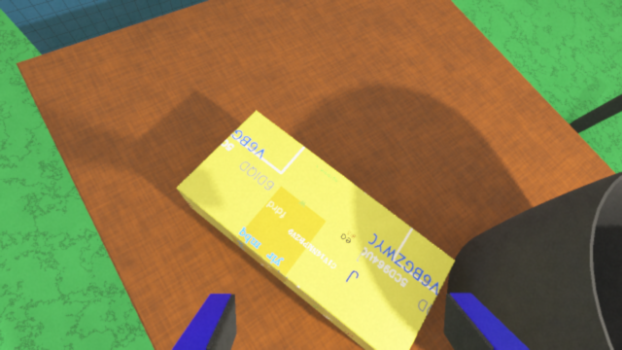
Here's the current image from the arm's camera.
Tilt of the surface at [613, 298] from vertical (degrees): 7
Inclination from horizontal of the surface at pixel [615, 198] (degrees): 86
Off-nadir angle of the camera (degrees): 23
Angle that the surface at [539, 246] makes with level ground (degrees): 87
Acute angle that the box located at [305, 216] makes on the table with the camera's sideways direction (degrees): 37
